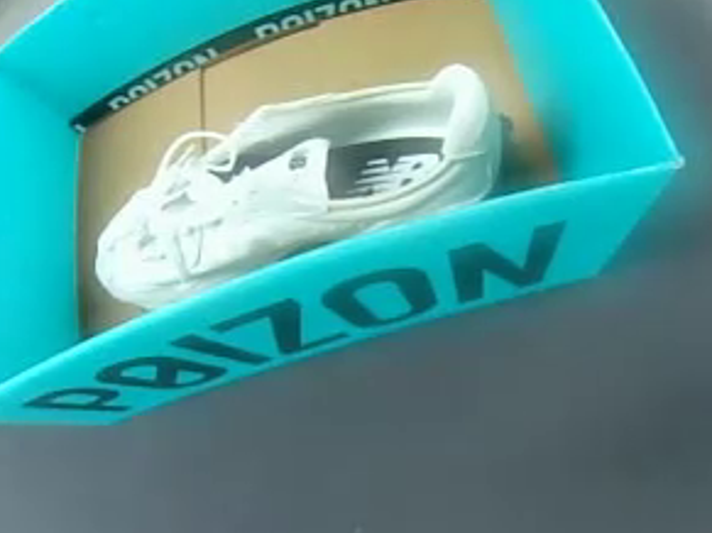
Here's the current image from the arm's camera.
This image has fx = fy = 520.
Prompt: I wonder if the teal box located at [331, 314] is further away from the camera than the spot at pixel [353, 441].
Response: No

